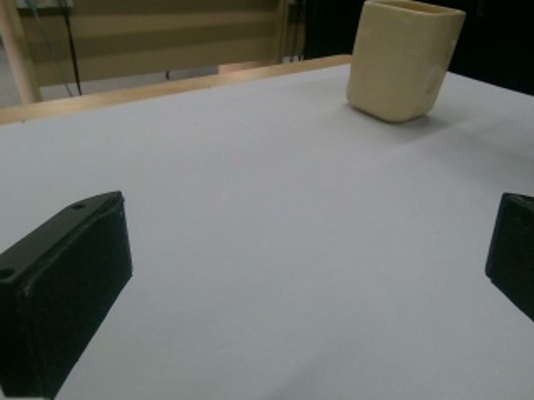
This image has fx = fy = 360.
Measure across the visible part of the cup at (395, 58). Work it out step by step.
Physical size ≈ 9.6 cm
Opposite edges: (354, 48), (445, 71)
Apparent size = √((445 − 354)² + (71 − 48)²) = 94 px
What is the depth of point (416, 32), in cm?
33.3
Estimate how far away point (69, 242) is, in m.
0.07
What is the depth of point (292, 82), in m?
0.48
